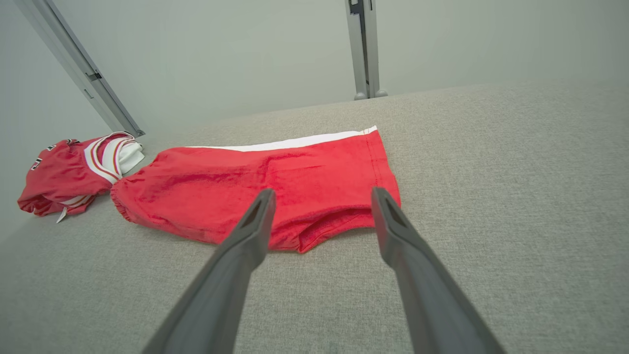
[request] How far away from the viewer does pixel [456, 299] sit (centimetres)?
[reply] It's roughly 6.1 centimetres from the lens.
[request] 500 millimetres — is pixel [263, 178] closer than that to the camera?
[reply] yes
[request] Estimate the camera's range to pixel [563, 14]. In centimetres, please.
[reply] Somewhere near 58.6 centimetres.
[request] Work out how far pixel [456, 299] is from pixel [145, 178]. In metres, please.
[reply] I'd say 0.321 metres.
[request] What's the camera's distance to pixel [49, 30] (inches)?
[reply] That's 30.2 inches.
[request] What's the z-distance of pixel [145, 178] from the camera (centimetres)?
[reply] Maybe 27.8 centimetres.
